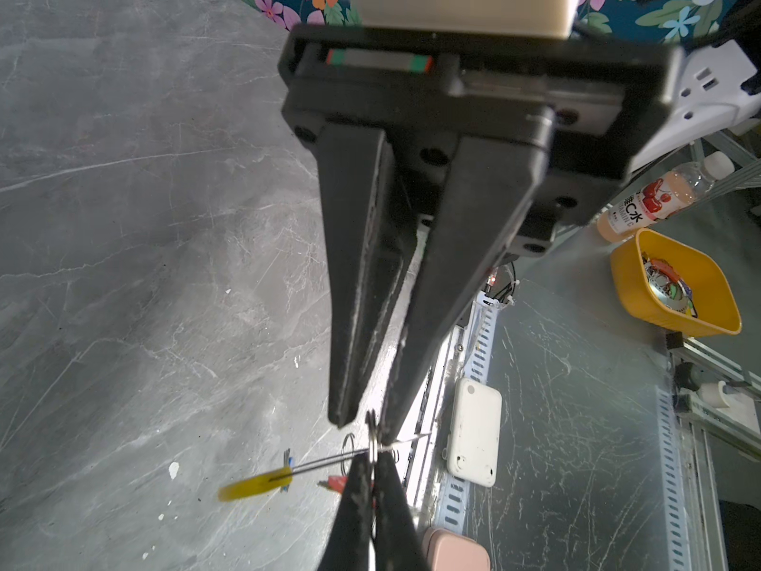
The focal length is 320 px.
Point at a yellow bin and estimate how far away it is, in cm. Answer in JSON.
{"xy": [697, 268], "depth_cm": 65.4}
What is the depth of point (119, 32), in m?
0.447
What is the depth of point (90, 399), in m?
0.302
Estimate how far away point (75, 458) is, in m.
0.285
